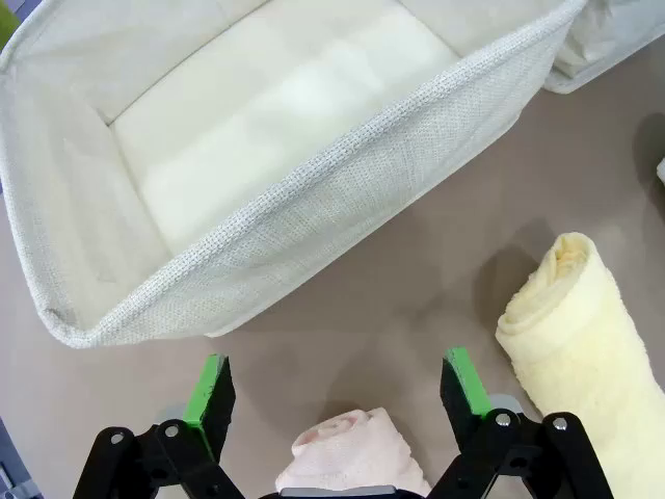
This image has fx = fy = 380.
estimated 3D distance, the spot at (117, 138) to the spot at (594, 267) (centimetres): 35.1
the spot at (123, 265) distance from viewpoint (centimetres): 20.1
range the spot at (188, 478) to the spot at (432, 85) (centimetres): 13.2
the spot at (188, 478) or the spot at (481, 248) farther away: spot at (481, 248)
lens-to-spot at (594, 267) distance (centimetres): 16.3
the spot at (432, 85) depth value (centimetres): 10.9
